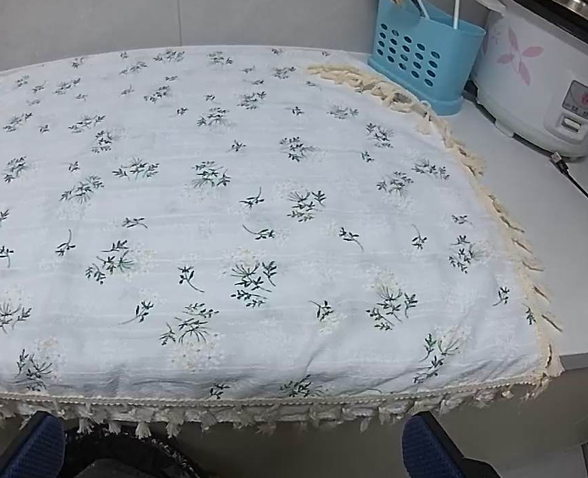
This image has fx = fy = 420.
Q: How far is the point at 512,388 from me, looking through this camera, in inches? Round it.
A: 13
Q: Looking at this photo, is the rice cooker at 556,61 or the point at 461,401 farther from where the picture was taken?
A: rice cooker at 556,61
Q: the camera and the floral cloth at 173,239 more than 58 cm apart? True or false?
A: false
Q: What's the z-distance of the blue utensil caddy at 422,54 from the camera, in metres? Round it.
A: 0.52
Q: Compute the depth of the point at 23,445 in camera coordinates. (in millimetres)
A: 73
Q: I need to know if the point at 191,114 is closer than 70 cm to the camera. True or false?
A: true
